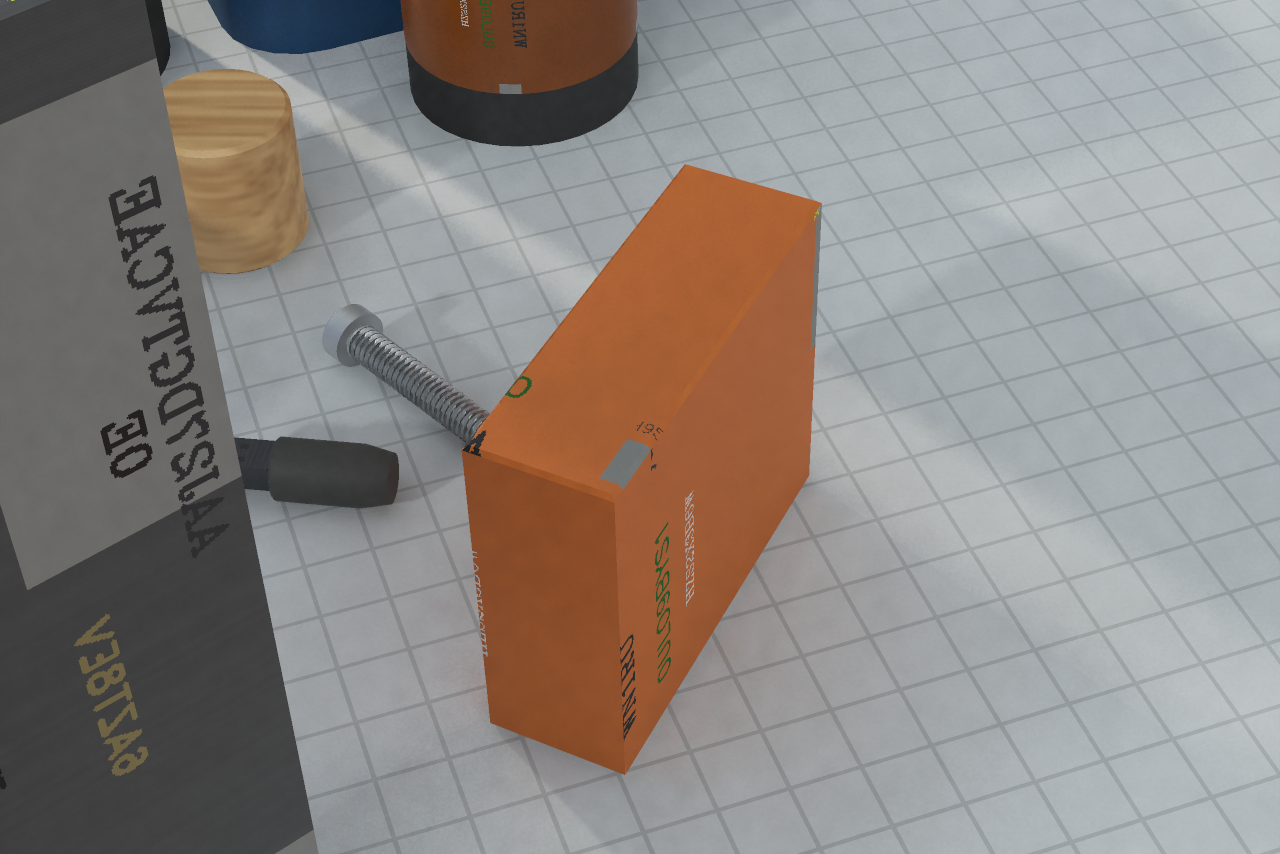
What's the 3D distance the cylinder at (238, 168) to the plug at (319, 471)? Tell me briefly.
Around 79 millimeters.

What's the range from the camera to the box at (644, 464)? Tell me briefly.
It's roughly 348 millimeters from the lens.

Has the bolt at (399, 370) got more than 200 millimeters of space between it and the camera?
yes

